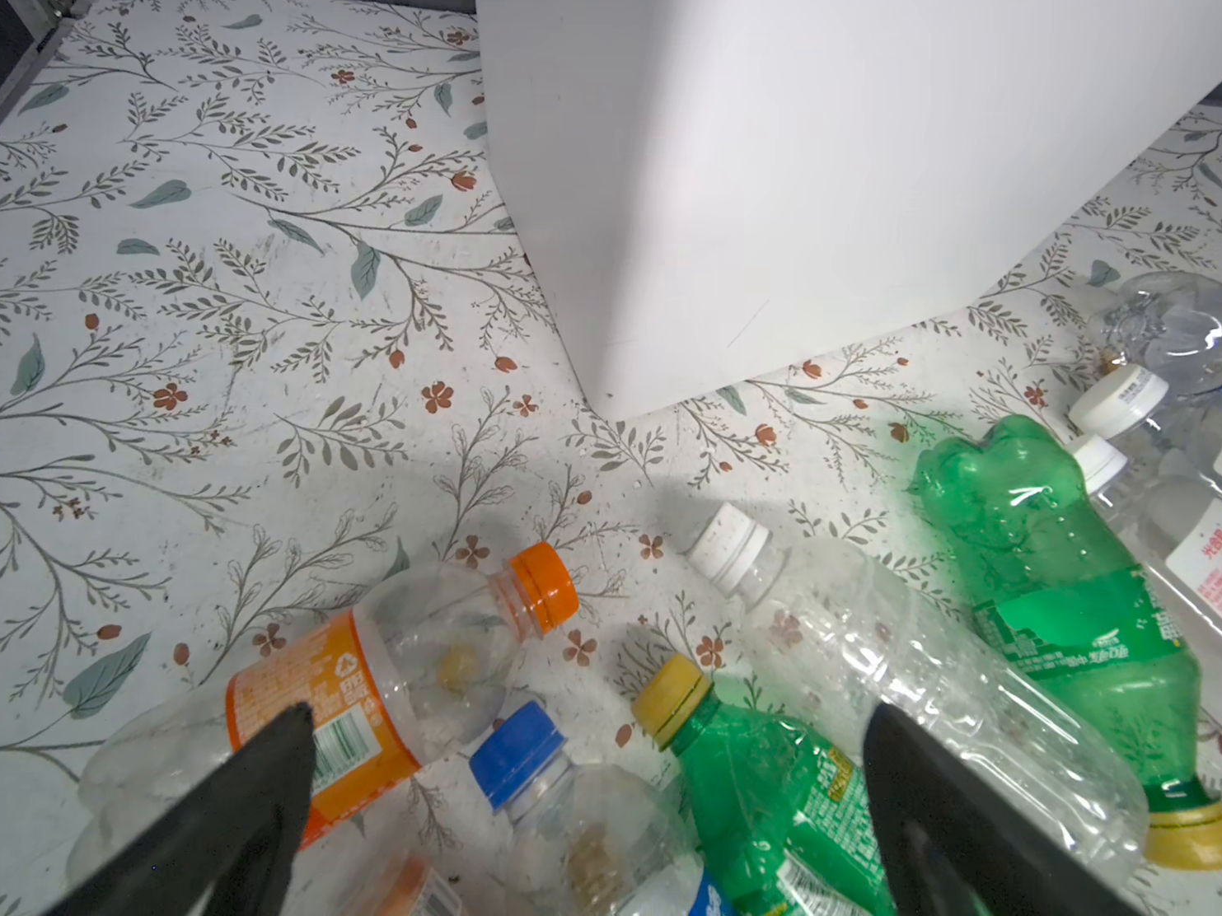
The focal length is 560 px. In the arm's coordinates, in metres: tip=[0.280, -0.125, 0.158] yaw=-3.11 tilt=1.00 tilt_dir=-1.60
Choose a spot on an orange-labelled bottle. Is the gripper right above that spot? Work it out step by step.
Orange-labelled bottle: pixel (376, 679)
Spot straight below the gripper: (550, 756)
Gap right in the picture ~ -0.055 m
Gap up in the picture ~ 0.019 m
Picture right, in the arm's axes = (cos(yaw), sin(yaw)) = (cos(-3.11), sin(-3.11)) = (-1.000, -0.032)
Picture up, in the arm's axes = (-sin(yaw), cos(yaw)) = (0.032, -1.000)
Move = gap right * picture right + gap up * picture up = -0.055 * (-1.000, -0.032) + 0.019 * (0.032, -1.000) = (0.056, -0.017) m
Goal = tip + move = (0.280, -0.125) + (0.056, -0.017) = (0.336, -0.142) m
Distance to move = sqrt(0.056**2 + (-0.017)**2) = 0.059 m
Lined up (within 0.02 m)? 0.059 >= 0.02, so no
